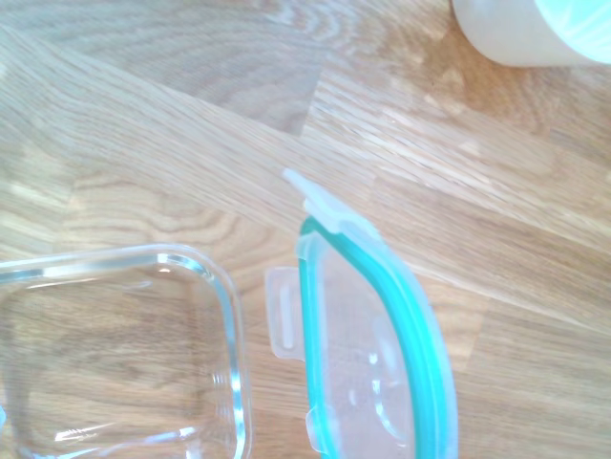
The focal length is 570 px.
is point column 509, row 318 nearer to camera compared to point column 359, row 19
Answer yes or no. No.
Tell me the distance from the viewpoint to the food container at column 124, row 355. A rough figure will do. 30 centimeters.
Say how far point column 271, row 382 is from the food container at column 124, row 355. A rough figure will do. 8 centimeters.
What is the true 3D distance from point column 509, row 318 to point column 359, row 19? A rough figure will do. 21 centimeters.
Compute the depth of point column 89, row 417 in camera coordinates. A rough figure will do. 30 centimeters.
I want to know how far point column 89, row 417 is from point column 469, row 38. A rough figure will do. 29 centimeters.
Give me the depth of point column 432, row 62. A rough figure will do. 33 centimeters.
